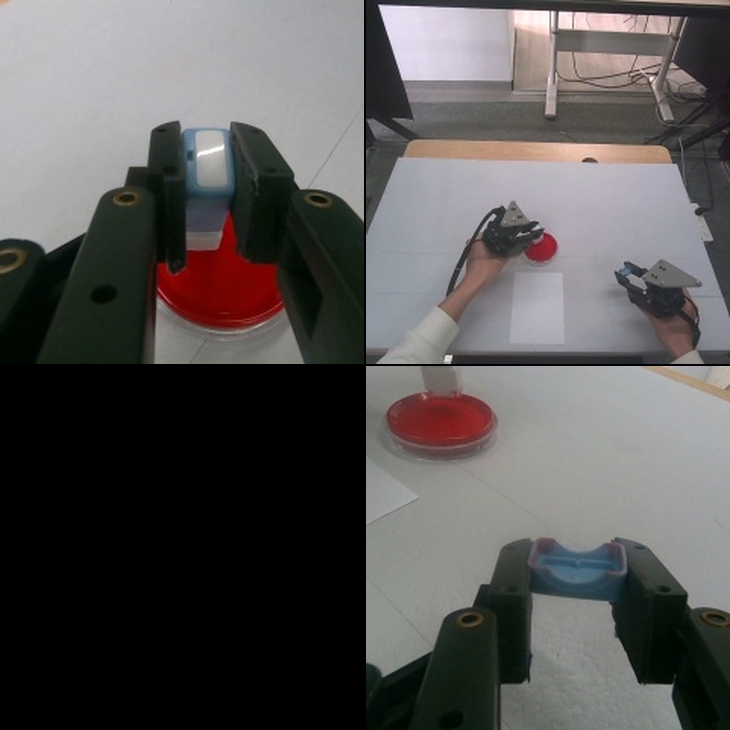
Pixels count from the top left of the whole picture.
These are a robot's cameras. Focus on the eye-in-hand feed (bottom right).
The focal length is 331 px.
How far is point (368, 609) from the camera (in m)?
0.145
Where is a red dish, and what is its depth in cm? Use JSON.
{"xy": [441, 419], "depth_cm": 23.8}
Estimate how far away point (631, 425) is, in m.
0.291
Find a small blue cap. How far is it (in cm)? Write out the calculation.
Position in the image: (575, 568)
Endpoints: (530, 566), (626, 573)
Span in pixels = √((626 - 530)² + (573 - 566)²) = 96 px
Actual span ≈ 2.3 cm
Distance from the camera = focal length × actual span / span in pixels = 331 × 2.3 / 96 = 7.9 cm
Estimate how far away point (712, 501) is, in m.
0.228
